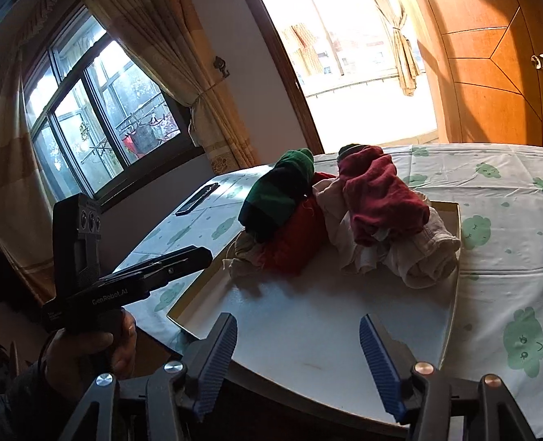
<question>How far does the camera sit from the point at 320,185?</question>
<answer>11.6 inches</answer>
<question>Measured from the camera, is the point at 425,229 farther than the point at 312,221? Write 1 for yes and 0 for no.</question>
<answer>0</answer>
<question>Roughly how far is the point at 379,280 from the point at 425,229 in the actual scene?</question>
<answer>2.8 inches</answer>
